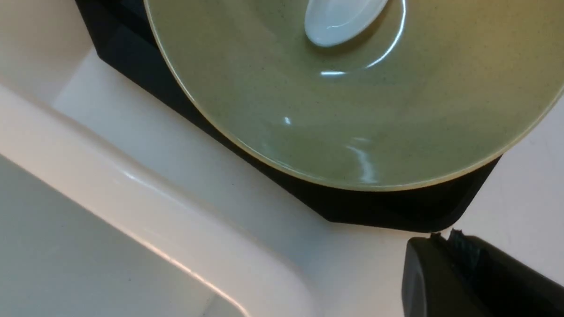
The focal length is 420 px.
<question>Let me know how far beyond the point at (329, 180) the point at (48, 296) sits along the viewing direction. Use centimeters.</question>
<answer>Something like 7.7 cm.</answer>
<question>Which of the two, the point at (557, 31) or the point at (282, 180), is further from the camera?</question>
<answer>I'd go with the point at (282, 180).</answer>
<question>Which one is closer up, the point at (264, 27) or the point at (288, 166)?</question>
<answer>The point at (288, 166) is closer.</answer>
